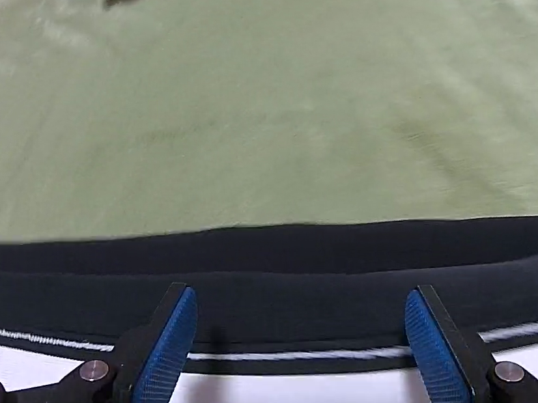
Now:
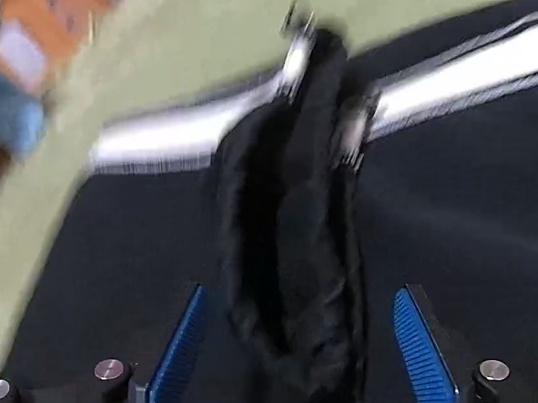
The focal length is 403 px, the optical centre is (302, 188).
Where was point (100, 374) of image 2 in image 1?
on the gripper
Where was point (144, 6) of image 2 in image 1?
out of view
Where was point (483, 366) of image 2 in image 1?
on the gripper
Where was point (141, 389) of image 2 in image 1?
on the gripper
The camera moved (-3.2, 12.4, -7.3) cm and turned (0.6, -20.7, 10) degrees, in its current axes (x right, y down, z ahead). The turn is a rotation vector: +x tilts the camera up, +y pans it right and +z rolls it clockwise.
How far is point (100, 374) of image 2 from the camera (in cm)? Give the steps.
Match in image 1: it moves with the camera, so can't triangulate
Estimated depth ≈ 6.9 cm
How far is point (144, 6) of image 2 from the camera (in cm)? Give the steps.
Match in image 1: out of view, so can't triangulate
Estimated depth ≈ 89.1 cm
